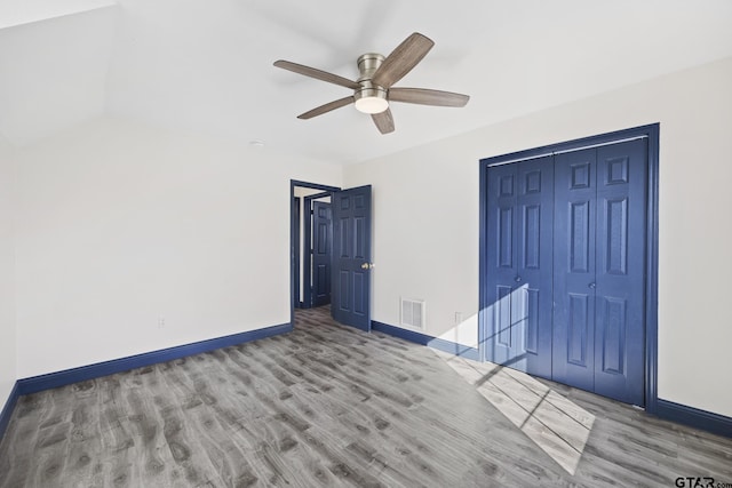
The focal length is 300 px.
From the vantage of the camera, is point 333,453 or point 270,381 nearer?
point 333,453

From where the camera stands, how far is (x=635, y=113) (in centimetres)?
236

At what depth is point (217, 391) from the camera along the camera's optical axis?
265cm

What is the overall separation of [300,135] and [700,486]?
406cm

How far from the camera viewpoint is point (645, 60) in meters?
2.05

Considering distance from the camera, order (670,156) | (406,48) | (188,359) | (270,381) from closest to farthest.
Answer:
(406,48), (670,156), (270,381), (188,359)

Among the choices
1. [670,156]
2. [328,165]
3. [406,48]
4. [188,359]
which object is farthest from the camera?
[328,165]

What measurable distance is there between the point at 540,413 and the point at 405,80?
107 inches

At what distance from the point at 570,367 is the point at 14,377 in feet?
15.3

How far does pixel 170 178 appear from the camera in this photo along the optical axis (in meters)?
3.37

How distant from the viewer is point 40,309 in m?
2.66

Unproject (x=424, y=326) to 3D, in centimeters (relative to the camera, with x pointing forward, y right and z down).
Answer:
(378, 73, 102)

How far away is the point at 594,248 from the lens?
102 inches

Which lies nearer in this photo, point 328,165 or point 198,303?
point 198,303

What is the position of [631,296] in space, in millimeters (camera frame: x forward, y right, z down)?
(2406, 2100, 415)

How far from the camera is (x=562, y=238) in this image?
2746 mm

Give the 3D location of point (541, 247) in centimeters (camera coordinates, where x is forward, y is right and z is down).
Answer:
(287, 165, 3)

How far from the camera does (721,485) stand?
1614mm

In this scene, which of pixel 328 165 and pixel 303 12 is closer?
pixel 303 12

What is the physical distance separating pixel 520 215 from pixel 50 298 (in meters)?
4.40

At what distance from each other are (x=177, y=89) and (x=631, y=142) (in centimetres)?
365

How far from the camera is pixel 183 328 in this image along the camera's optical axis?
3.44 metres

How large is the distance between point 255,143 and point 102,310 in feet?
7.83
